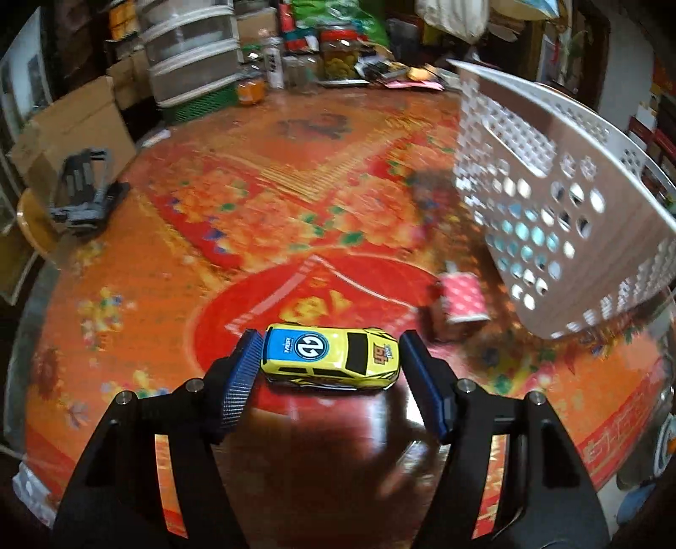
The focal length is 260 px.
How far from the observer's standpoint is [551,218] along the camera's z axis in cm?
9.2

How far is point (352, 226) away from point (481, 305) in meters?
0.122

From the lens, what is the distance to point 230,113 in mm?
461

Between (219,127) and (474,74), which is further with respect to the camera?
(219,127)

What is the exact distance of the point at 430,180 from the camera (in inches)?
9.77

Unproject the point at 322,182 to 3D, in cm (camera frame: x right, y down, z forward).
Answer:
(-0.9, -8.5, 25.6)

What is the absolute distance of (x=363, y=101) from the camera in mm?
433

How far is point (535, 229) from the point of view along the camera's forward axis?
10.7cm

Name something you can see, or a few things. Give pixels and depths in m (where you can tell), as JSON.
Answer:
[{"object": "basket", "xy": [562, 203]}, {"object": "toy car", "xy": [332, 357], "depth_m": 0.104}, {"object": "table", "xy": [169, 270], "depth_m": 0.196}]

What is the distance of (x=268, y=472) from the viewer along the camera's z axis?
0.104 m

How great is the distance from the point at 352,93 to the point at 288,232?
444 millimetres

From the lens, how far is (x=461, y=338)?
14.1 centimetres

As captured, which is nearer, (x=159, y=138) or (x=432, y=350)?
(x=432, y=350)

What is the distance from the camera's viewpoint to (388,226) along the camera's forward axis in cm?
20.9

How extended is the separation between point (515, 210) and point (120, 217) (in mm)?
420

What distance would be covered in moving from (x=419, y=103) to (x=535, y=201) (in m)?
0.443

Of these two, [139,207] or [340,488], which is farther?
[139,207]

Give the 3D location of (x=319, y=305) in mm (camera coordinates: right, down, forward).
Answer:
(-7, 26, 169)
